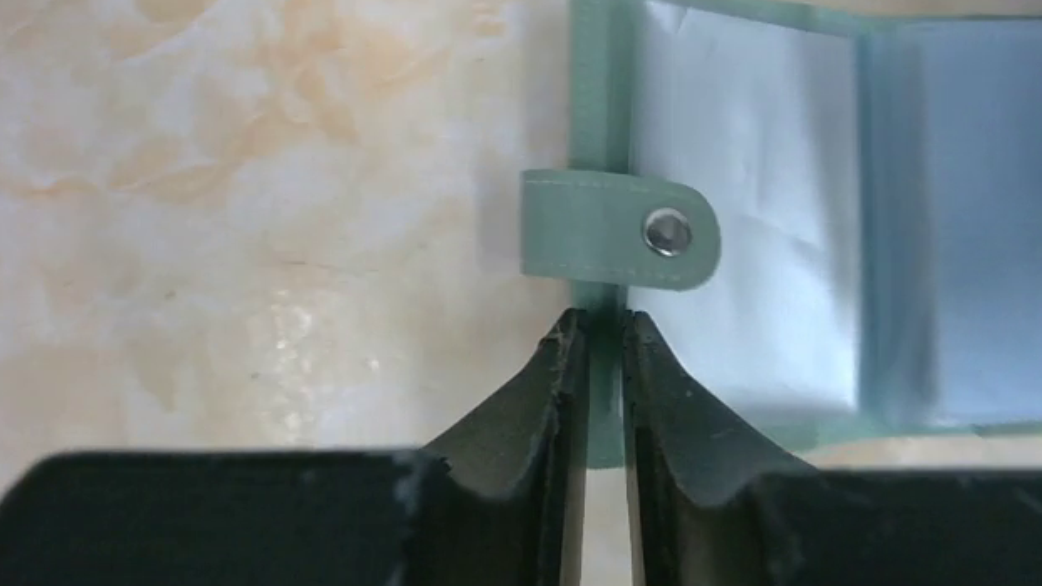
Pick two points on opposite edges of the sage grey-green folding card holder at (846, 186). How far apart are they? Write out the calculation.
Physical size ≈ 10.3 cm
Edges: (854, 439), (872, 17)
Size in the image = √((872 - 854)² + (439 - 17)²) = 422 px
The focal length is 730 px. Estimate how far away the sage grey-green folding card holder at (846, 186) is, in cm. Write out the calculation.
Distance = focal length × physical size / size in the image = 730 × 10.3 / 422 = 17.8 cm
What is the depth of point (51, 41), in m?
0.177
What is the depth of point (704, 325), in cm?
16.8
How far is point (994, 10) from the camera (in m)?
0.182
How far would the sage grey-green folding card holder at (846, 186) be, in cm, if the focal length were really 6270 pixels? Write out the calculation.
Distance = focal length × physical size / size in the image = 6270 × 10.3 / 422 = 153.0 cm
